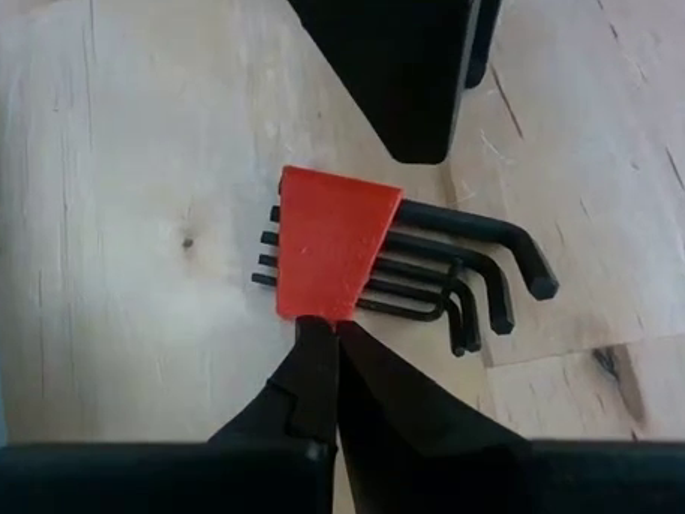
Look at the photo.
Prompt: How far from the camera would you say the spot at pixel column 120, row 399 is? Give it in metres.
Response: 0.115 m

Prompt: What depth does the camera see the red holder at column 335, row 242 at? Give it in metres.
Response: 0.114 m

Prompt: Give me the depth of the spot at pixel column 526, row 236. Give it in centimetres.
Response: 11.9 cm

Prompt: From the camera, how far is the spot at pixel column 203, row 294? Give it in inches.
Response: 4.7 in

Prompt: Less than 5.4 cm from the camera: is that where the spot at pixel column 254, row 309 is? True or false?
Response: False

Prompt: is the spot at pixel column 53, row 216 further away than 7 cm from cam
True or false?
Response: True

